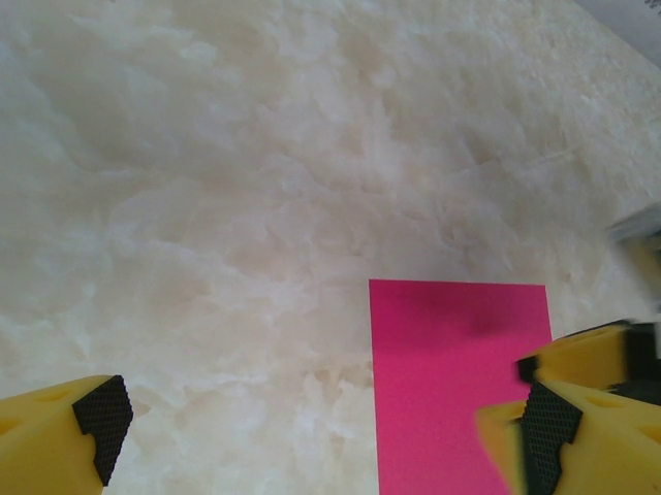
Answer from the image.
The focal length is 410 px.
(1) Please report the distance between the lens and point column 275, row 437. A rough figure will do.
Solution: Roughly 21 cm from the viewpoint.
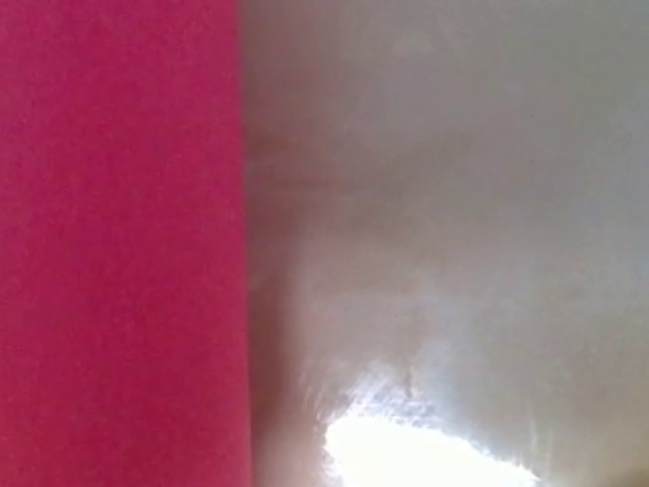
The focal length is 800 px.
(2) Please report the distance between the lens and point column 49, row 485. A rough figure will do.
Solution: Roughly 9 cm from the viewpoint.
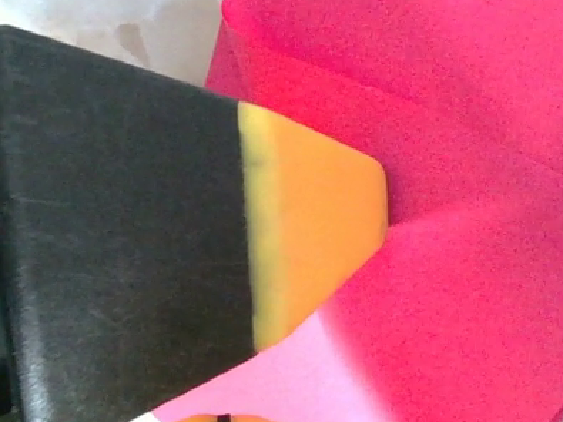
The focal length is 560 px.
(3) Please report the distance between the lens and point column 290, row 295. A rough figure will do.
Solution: Roughly 8 cm from the viewpoint.
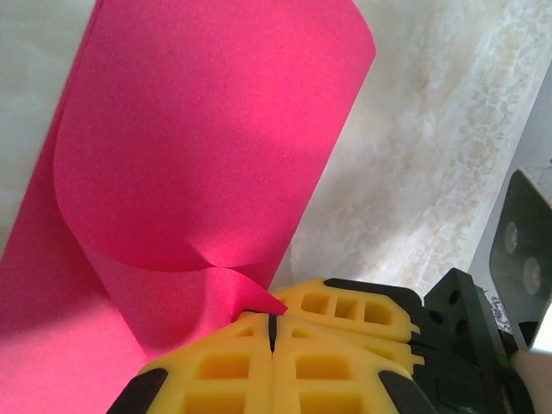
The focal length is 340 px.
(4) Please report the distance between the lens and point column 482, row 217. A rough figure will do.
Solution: Roughly 46 cm from the viewpoint.
